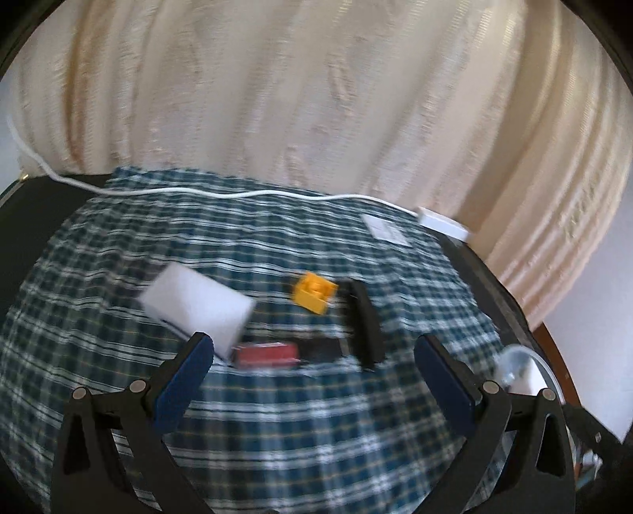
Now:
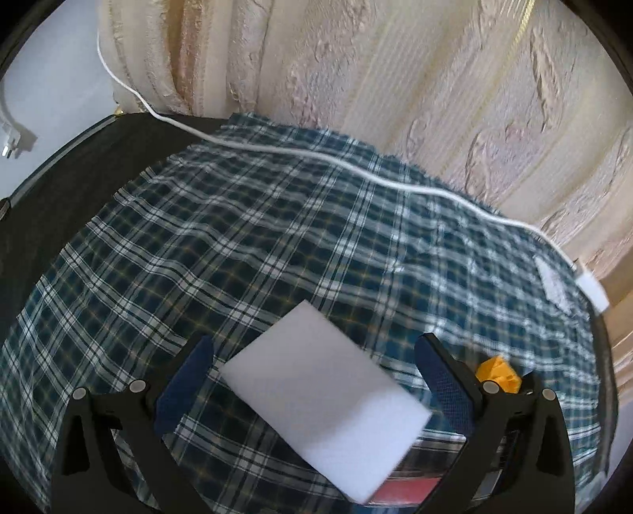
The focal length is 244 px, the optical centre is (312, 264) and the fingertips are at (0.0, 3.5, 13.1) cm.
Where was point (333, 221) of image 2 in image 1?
[188, 227]
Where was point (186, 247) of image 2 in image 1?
[106, 259]
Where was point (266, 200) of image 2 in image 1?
[146, 225]
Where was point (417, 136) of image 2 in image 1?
[244, 156]
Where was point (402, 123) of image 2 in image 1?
[231, 150]
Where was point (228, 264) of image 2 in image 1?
[132, 263]
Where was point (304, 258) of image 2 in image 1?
[173, 251]
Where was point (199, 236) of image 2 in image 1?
[112, 252]
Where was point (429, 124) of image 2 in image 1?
[252, 145]
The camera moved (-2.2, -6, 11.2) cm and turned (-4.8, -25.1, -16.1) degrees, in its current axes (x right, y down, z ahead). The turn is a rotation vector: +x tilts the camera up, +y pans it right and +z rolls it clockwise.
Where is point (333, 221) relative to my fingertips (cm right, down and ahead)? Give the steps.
In image 1: (188, 227)
Lens distortion: too large to triangulate
Estimated depth ≈ 19.4 cm
Right of the camera = (x - centre x) × depth / focal length = (333 - 312) × 19.4 / 244 = 1.7 cm
Down from the camera = (y - centre y) × depth / focal length = (221 - 264) × 19.4 / 244 = -3.4 cm
Offset = (right, down, depth) - fingertips = (1.7, -3.4, 19.4) - (0.0, 3.5, 13.1) = (1.7, -6.9, 6.3) cm
Between the fingers? no
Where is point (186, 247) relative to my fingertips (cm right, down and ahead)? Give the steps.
In image 1: (106, 259)
Lens distortion: too large to triangulate
Estimated depth ≈ 15.2 cm
Right of the camera ≈ -8.7 cm
Down from the camera ≈ -1.2 cm
Offset = (right, down, depth) - fingertips = (-8.7, -1.2, 15.2) - (0.0, 3.5, 13.1) = (-8.7, -4.7, 2.1) cm
Between the fingers? no
